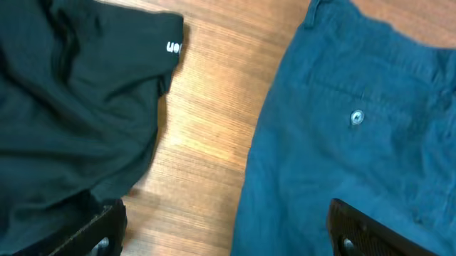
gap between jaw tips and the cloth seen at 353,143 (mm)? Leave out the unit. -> 211
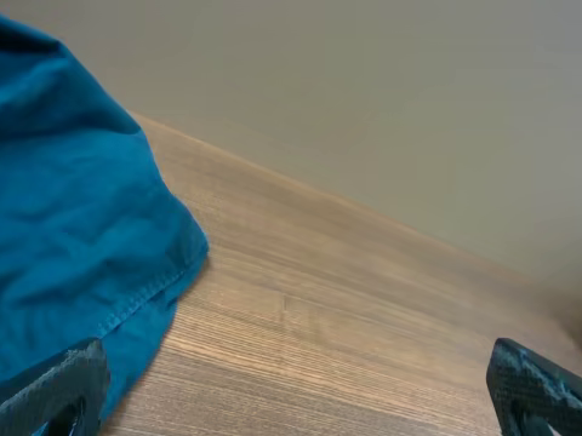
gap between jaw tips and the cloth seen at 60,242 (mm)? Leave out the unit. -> 229
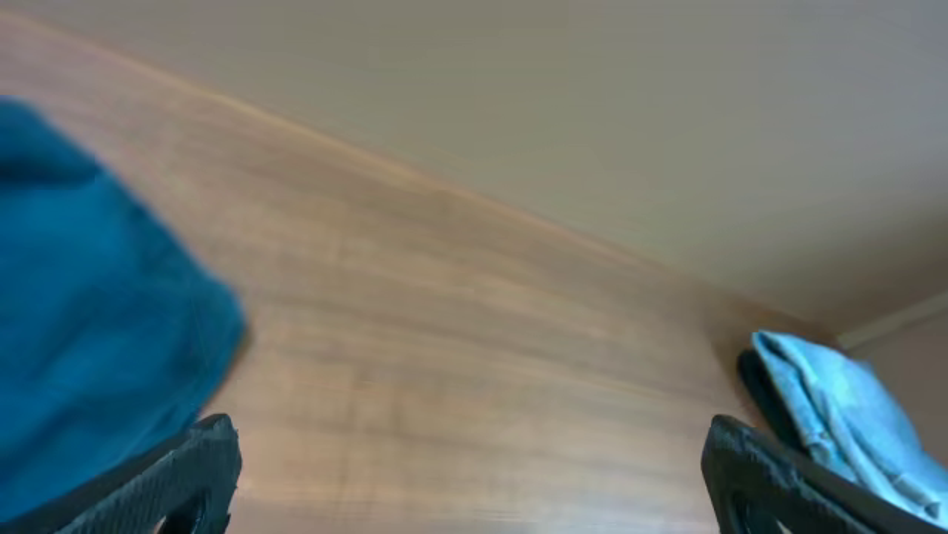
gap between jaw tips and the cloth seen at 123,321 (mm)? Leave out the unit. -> 227
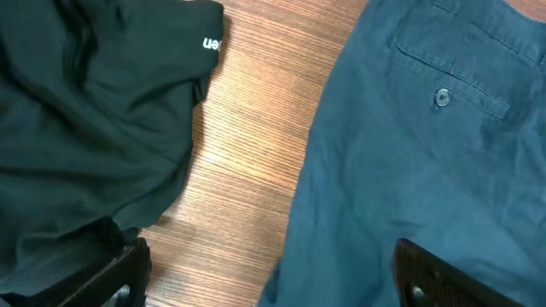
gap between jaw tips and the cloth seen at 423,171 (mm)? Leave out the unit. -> 214
